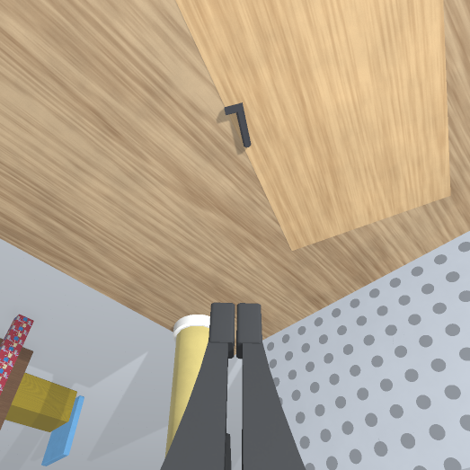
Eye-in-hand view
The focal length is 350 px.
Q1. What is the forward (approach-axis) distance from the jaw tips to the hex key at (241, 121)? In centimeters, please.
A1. Roughly 29.4 cm

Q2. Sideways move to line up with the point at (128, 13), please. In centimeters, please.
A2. Left 10.4 cm

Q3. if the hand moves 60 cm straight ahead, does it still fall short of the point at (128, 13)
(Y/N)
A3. N

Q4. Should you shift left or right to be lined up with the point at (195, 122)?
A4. Left

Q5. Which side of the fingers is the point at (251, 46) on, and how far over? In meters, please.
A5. Right 0.012 m

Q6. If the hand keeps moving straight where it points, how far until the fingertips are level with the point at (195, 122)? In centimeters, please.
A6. Roughly 29.9 cm

